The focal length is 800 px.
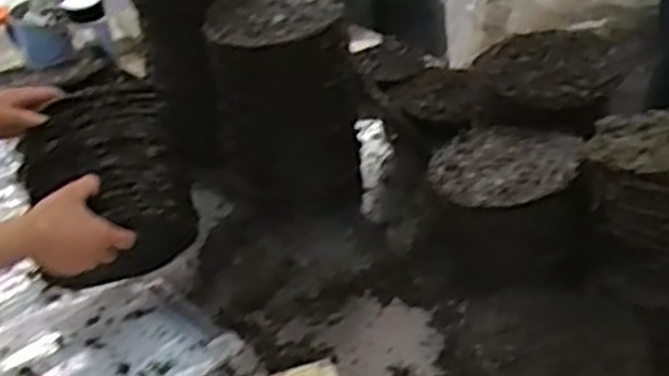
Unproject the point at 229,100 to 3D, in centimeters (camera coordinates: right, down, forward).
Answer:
(-16.1, -13.4, 123.5)

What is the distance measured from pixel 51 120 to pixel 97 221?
0.542 ft

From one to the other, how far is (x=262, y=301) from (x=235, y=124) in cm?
29.3

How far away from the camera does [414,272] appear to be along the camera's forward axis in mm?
1117

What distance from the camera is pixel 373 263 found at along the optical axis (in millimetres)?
1143

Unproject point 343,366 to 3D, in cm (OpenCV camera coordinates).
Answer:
(1.2, 22.2, 100.7)

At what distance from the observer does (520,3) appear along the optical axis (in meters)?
2.73

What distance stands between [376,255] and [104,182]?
0.39 metres

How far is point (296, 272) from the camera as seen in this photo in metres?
1.17

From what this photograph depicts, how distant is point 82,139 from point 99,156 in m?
0.05

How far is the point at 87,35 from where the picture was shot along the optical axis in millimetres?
1606

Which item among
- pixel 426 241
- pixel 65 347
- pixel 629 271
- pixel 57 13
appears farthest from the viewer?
pixel 57 13

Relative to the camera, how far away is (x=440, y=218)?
45.05 inches

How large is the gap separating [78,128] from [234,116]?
0.27 m

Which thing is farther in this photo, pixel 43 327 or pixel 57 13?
pixel 57 13

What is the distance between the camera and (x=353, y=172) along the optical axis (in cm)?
126.2

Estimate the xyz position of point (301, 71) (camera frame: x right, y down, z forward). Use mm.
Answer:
(-46, -167, 1143)

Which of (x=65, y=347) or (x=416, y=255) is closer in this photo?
(x=65, y=347)

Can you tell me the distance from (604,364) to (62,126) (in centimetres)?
70.4

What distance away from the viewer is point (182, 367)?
1.02m

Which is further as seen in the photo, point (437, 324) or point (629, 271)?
point (437, 324)

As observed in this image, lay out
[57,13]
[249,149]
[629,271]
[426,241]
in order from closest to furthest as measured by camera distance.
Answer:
[629,271], [426,241], [249,149], [57,13]

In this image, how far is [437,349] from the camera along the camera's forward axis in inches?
40.62
